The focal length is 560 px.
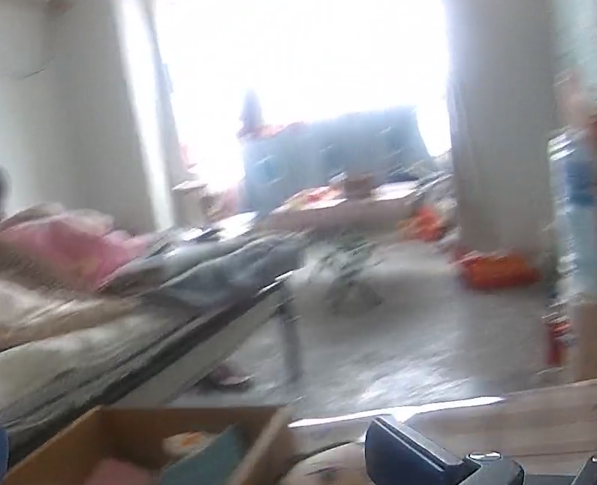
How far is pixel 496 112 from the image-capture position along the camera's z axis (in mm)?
2644

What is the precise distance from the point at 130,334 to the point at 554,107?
2324mm

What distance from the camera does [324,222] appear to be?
9.654ft

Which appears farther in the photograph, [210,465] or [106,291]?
[106,291]

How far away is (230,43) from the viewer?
3968 mm

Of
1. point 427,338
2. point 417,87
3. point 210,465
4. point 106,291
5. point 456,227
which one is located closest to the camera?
point 210,465

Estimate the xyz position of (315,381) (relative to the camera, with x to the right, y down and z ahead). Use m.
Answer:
(0.064, 0.473, 1.893)

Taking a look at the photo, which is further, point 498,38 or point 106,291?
point 498,38

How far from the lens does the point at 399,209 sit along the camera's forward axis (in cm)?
291.2

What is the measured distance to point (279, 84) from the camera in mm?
4045

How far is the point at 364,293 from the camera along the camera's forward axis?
8.863 feet

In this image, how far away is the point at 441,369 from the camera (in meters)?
1.82

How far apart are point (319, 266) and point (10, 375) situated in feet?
8.38

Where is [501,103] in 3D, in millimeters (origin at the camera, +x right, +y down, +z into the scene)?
(1028, -693, 2619)

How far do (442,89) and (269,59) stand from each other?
1645 mm

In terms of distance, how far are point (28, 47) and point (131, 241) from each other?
222.8 centimetres

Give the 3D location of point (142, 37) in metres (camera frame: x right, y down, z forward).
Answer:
(-0.983, -1.380, 3.443)

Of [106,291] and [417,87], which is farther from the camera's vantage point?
[417,87]

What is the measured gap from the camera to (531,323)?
205.1 centimetres

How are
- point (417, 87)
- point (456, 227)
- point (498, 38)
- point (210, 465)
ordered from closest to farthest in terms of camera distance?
point (210, 465) < point (498, 38) < point (456, 227) < point (417, 87)

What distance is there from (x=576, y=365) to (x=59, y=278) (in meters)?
1.27

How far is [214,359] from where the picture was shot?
4.841 feet

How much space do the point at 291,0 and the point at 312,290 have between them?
7.095ft
